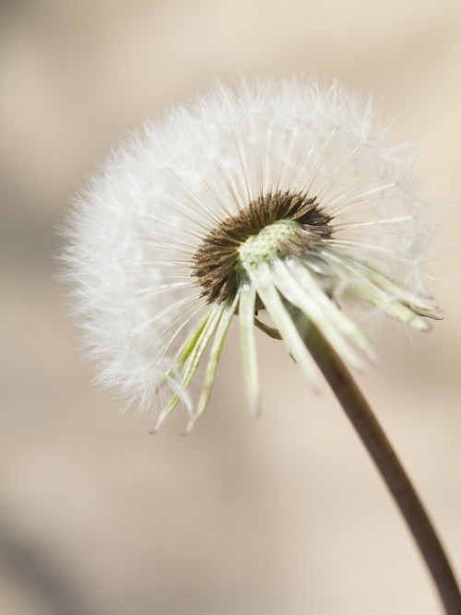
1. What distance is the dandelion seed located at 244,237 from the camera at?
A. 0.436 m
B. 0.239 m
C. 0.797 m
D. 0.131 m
D.
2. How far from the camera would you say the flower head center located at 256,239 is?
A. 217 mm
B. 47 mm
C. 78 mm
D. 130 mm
D.
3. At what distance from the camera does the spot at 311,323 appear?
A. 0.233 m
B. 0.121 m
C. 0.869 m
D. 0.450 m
B.
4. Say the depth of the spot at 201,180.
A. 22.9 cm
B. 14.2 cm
B.
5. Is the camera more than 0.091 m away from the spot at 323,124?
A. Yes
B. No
A.
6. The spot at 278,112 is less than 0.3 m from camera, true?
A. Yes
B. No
A.
